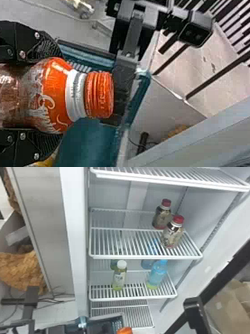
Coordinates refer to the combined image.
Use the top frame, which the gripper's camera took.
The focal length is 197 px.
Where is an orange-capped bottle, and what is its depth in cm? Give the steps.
Pixel: (36, 95)
Edges: (36, 62), (36, 128)
Apparent size = 128 - 62 = 66 px
Physical size ~ 4.4 cm
Distance from the camera = focal length * physical size / apparent size = 197 * 4.4 / 66 = 13.1 cm
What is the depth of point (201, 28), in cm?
29.6
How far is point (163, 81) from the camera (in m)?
1.283
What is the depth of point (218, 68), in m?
1.971
